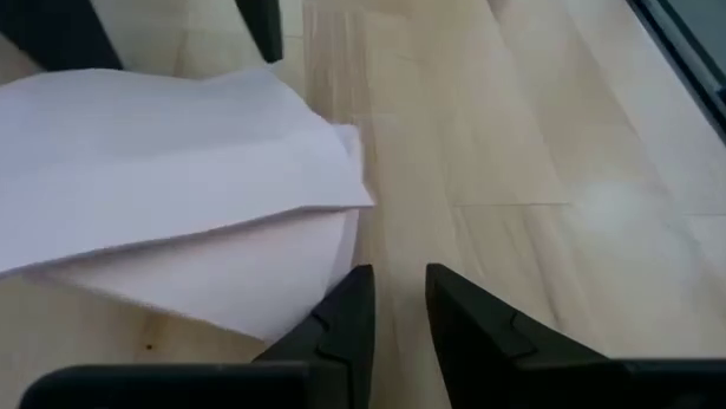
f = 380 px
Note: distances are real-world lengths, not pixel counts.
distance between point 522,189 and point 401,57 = 7.1 cm.
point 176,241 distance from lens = 9.5 cm.
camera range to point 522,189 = 12.9 cm.
